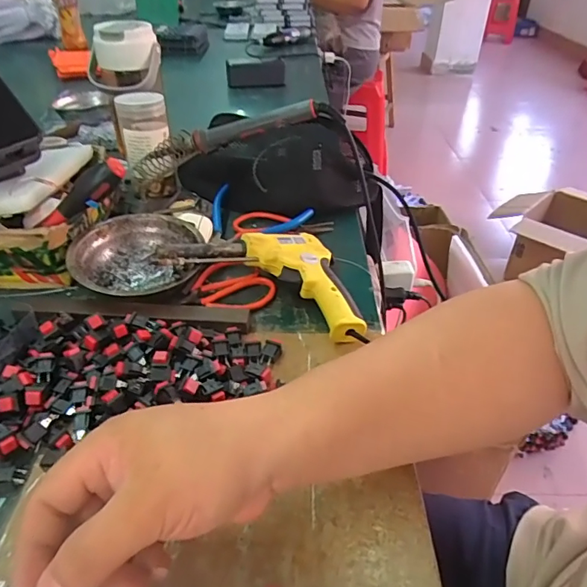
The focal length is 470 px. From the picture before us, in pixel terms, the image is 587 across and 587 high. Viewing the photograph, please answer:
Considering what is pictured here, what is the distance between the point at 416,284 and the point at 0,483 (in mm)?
497

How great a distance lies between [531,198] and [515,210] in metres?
0.103

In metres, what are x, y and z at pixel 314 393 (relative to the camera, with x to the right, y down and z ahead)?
(0.011, 0.052, 0.245)

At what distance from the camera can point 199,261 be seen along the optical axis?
44.4 cm

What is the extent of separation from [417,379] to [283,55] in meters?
1.234

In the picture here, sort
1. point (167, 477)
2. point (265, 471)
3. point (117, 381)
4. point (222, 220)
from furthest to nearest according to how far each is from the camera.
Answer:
point (222, 220) → point (117, 381) → point (265, 471) → point (167, 477)

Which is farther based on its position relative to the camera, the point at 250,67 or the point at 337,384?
the point at 250,67

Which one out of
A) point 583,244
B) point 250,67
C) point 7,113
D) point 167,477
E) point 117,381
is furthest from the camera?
point 583,244

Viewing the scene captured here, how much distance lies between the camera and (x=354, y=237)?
56.6cm

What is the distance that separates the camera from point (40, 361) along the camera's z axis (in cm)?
36.6

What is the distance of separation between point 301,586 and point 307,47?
1.410 meters

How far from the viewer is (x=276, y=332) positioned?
43.2 centimetres

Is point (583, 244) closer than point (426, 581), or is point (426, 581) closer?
point (426, 581)

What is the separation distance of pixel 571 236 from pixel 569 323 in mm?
1361

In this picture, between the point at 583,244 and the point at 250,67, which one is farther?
the point at 583,244

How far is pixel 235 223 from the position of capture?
56.5 centimetres

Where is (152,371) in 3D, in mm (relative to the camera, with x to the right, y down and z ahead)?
(-108, 60, 361)

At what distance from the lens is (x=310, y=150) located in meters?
0.580

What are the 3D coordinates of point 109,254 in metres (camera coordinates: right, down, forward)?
(-0.191, -0.041, 0.493)

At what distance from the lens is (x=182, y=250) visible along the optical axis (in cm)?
44.5

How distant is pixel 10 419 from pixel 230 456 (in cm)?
21.1

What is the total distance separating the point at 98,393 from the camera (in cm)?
35.1

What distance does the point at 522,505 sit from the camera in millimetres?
443
